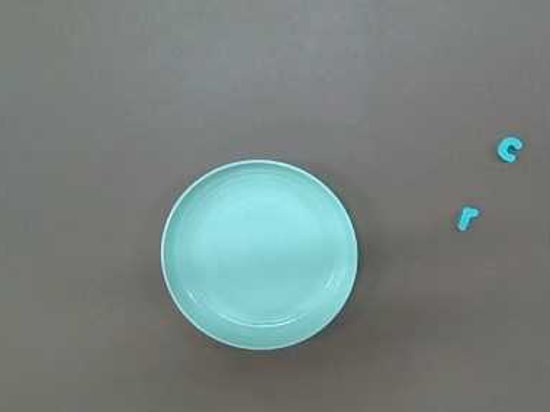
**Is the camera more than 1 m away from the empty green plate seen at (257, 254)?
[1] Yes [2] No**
2

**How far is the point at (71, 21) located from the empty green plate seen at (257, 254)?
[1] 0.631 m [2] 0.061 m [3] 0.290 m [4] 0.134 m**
3

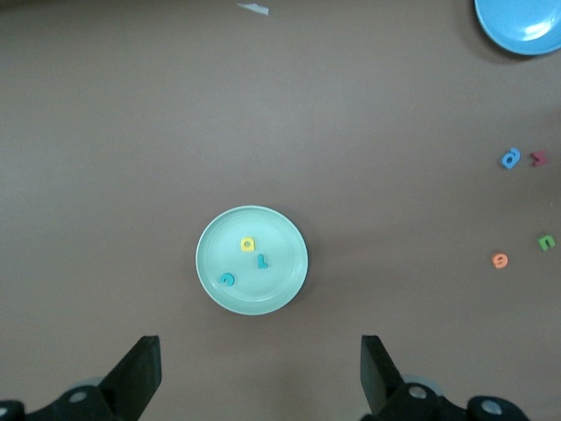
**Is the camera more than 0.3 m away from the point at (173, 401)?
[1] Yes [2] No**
1

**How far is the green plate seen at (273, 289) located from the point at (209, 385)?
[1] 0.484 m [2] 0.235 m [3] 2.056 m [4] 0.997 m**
2

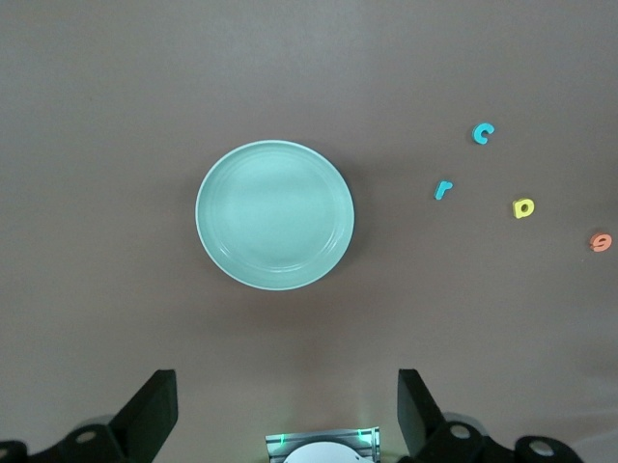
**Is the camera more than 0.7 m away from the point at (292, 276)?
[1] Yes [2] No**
2

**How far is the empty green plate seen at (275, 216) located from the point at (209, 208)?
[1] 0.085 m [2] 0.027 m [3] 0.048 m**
1

